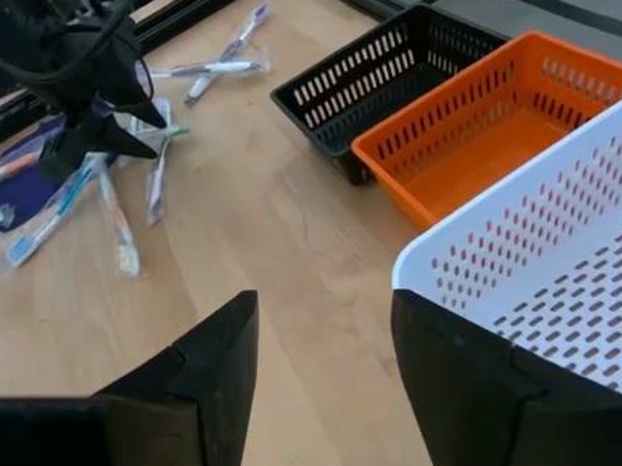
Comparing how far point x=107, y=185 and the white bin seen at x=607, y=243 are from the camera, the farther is point x=107, y=185.
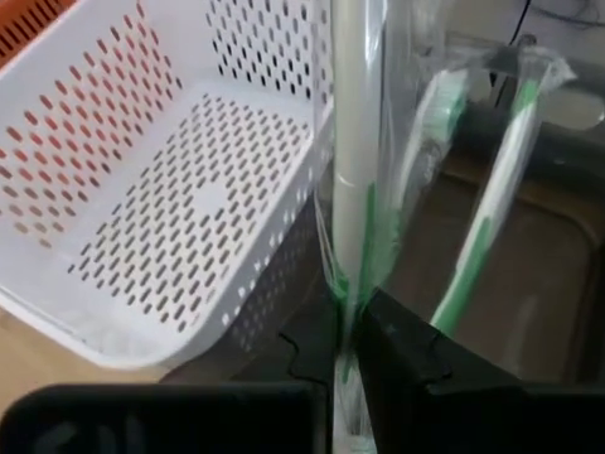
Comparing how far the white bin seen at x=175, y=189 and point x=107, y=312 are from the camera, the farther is the white bin seen at x=175, y=189.
